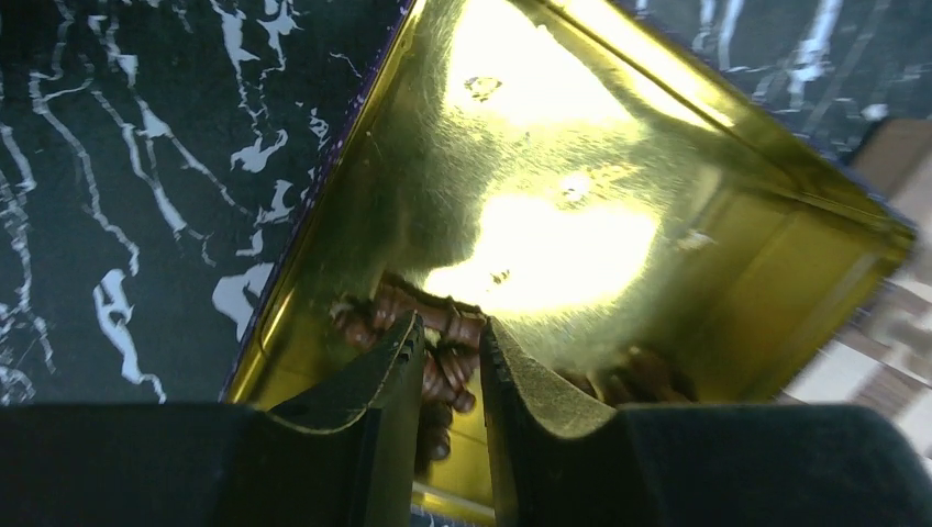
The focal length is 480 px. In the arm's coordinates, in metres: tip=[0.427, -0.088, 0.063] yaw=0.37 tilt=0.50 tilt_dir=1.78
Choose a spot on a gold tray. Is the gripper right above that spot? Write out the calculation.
Gold tray: at (567, 181)
Going straight down, the gripper lands at: (442, 273)
Gap right in the image ≈ 0.048 m
Gap up in the image ≈ 0.035 m
Image right, in the arm's axes = (cos(yaw), sin(yaw)) = (cos(0.37), sin(0.37)) = (0.932, 0.362)
Image up, in the arm's axes = (-sin(yaw), cos(yaw)) = (-0.362, 0.932)
Move = gap right × image right + gap up × image up = 0.048 × (0.932, 0.362) + 0.035 × (-0.362, 0.932) = (0.032, 0.050) m
New position = tip + move = (0.427, -0.088) + (0.032, 0.050) = (0.459, -0.038) m
Distance to move = √(0.032² + 0.050²) = 0.059 m
Lined up (within 0.02 m)? 0.059 ≥ 0.02, so no
